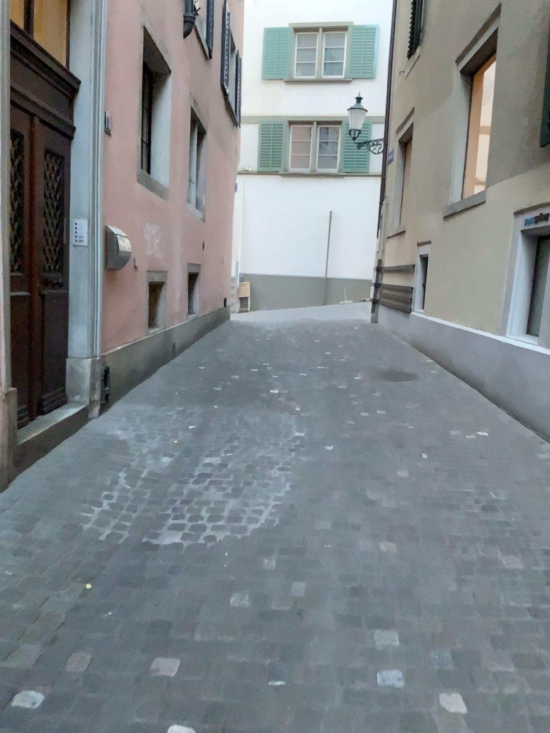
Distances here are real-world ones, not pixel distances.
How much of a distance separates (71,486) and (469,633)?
2.18m

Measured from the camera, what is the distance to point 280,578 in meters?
2.62

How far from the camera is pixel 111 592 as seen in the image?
2.48m

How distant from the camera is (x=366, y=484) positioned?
369cm

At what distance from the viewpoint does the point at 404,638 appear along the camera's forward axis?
2.24 meters

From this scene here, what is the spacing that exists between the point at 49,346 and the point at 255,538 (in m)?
1.95

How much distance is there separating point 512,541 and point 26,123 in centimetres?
344

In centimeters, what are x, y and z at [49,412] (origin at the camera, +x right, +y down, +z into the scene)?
(-145, 35, 395)

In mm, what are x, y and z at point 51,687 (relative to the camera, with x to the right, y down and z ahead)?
(-709, 1049, 1956)

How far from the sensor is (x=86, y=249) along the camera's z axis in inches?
182

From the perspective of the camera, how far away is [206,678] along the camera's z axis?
6.58ft

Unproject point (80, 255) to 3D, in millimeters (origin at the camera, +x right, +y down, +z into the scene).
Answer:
(-1432, -766, 4535)

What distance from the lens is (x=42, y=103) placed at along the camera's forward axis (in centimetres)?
378

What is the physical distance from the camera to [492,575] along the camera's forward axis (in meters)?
2.68

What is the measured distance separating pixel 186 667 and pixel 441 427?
3352 mm

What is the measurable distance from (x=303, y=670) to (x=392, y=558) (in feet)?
2.88

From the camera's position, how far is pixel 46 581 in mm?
2523

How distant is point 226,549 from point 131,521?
1.84 ft
